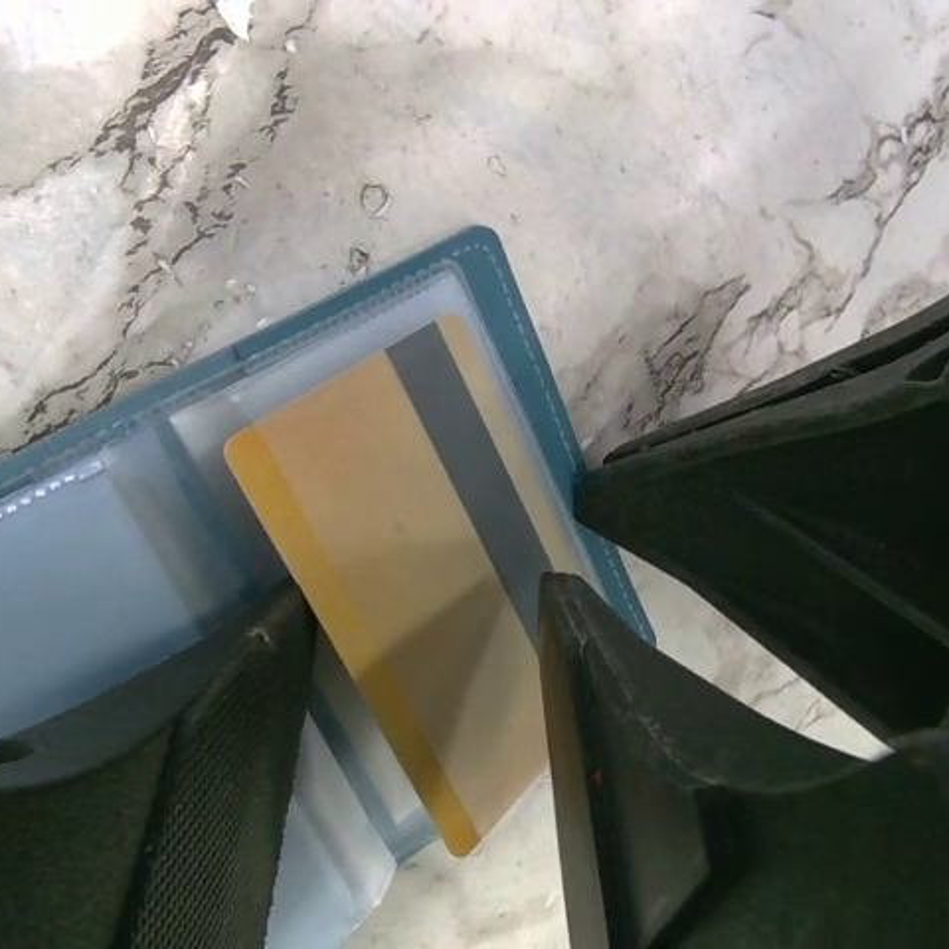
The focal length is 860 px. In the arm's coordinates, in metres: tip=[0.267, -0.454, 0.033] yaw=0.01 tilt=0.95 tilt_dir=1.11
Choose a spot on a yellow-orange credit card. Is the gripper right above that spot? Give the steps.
Yellow-orange credit card: at (388, 473)
Spot straight below the gripper: (414, 587)
Error right in the image ≈ -0.005 m
Error up in the image ≈ 0.021 m
Image right, in the arm's axes = (cos(yaw), sin(yaw)) = (cos(0.01), sin(0.01)) = (1.000, 0.010)
Image up, in the arm's axes = (-sin(yaw), cos(yaw)) = (-0.010, 1.000)
Move = error right · image right + error up · image up = -0.005 · (1.000, 0.010) + 0.021 · (-0.010, 1.000) = (-0.005, 0.021) m
New position = tip + move = (0.267, -0.454) + (-0.005, 0.021) = (0.262, -0.433) m
Distance to move = √((-0.005)² + 0.021²) = 0.022 m
Lined up (within 0.02 m)? 0.022 ≥ 0.02, so no
